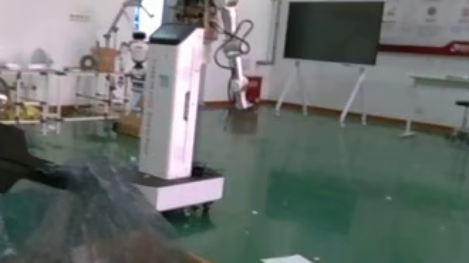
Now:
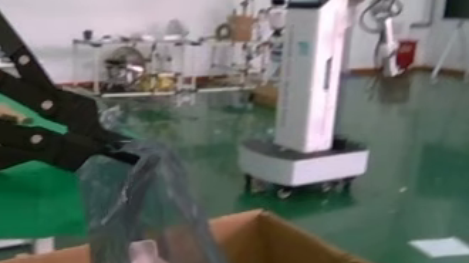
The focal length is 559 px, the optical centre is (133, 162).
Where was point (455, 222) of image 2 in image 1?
[299, 241]
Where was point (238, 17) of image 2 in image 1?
[101, 49]
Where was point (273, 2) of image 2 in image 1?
[134, 36]
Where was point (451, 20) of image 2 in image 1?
[289, 60]
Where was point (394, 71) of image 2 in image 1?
[244, 104]
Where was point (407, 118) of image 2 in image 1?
[255, 147]
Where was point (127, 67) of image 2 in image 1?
out of view
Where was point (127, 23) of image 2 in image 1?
out of view
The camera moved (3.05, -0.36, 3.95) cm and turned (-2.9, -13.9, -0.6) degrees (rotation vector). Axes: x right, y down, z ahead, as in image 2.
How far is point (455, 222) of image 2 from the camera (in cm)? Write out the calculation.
Match in image 1: (299, 241)
Lens distortion: small
Without the rotation = (299, 241) rotated by (2.9, 13.9, 0.6) degrees = (459, 222)
Disparity in x = 459 − 455 = 4 px, too small to triangulate
Depth ≈ 294.5 cm
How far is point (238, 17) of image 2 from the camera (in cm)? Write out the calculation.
Match in image 1: (101, 49)
Lens distortion: small
Without the rotation = (101, 49) rotated by (2.9, 13.9, 0.6) degrees = (240, 17)
Disparity in x = 240 − 238 = 2 px, too small to triangulate
Depth ≈ 639.3 cm
